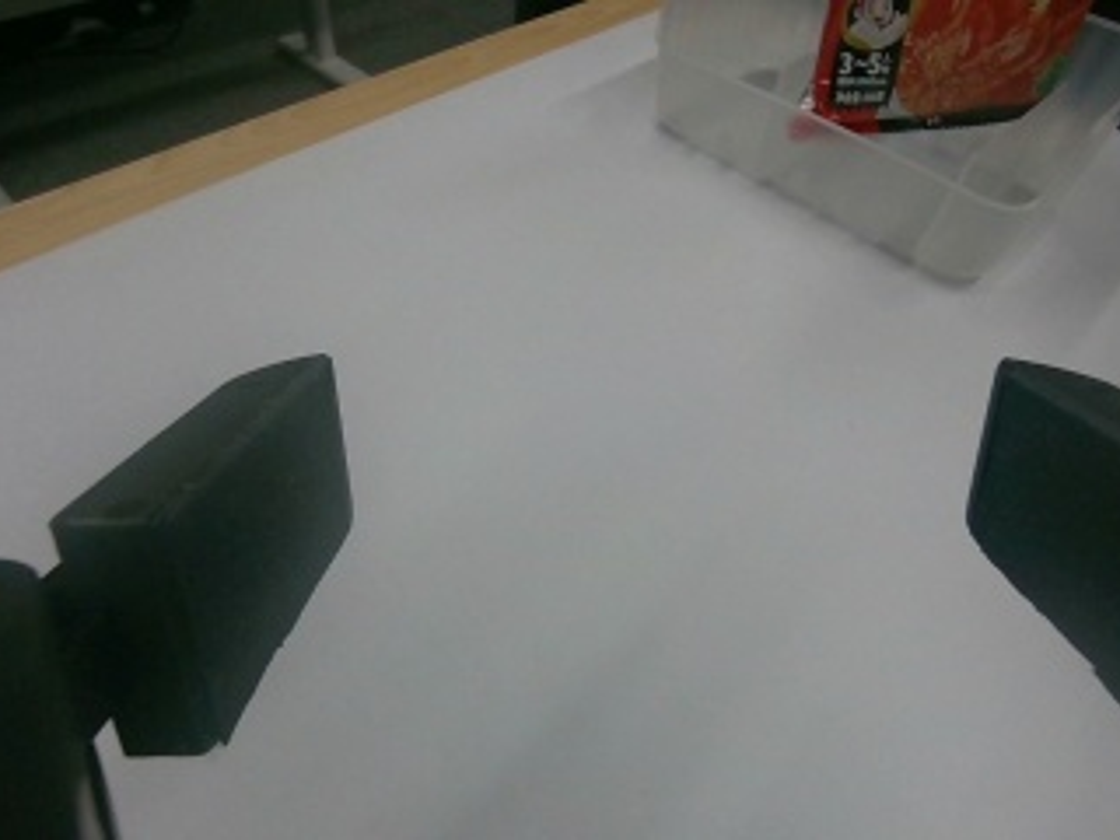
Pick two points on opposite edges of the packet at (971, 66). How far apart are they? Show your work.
True size ≈ 13.3 cm
Opposite edges: (817, 66), (1062, 66)
Apparent size = 1062 - 817 = 245 px
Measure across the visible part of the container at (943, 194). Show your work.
True size ≈ 22.6 cm
Opposite edges: (664, 125), (1097, 153)
Apparent size = √((1097 - 664)² + (153 - 125)²) = 434 px
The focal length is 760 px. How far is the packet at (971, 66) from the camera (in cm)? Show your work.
Depth = focal length × true size / apparent size = 760 × 13.3 / 245 = 41.3 cm
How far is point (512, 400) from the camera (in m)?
0.308
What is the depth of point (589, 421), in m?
0.305
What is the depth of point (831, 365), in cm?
34.0
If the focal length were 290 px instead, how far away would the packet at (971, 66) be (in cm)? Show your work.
Depth = focal length × true size / apparent size = 290 × 13.3 / 245 = 15.7 cm
